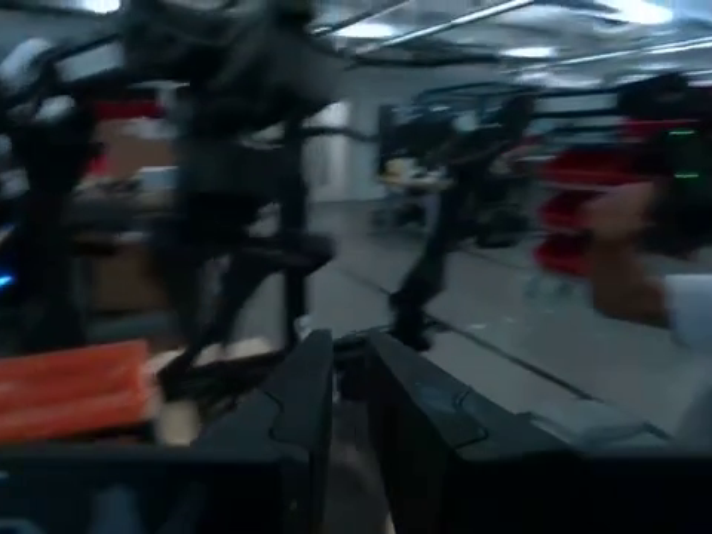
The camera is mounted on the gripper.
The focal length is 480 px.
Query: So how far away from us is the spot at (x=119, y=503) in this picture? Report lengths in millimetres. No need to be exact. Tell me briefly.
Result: 32 mm or so.
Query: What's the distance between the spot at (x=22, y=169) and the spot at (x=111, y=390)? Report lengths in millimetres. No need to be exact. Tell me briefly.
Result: approx 291 mm
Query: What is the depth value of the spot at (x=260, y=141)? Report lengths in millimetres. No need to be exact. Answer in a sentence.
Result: The camera is 308 mm from the spot at (x=260, y=141).
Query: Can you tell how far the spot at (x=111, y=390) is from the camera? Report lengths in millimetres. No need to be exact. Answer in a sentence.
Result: Its depth is about 346 mm.
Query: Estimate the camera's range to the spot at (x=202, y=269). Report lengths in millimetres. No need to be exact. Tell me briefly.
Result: Roughly 314 mm from the viewpoint.
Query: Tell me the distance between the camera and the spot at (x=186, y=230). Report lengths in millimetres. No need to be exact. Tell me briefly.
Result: 306 mm or so.
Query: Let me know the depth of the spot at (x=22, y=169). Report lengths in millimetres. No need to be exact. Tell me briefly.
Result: About 477 mm.
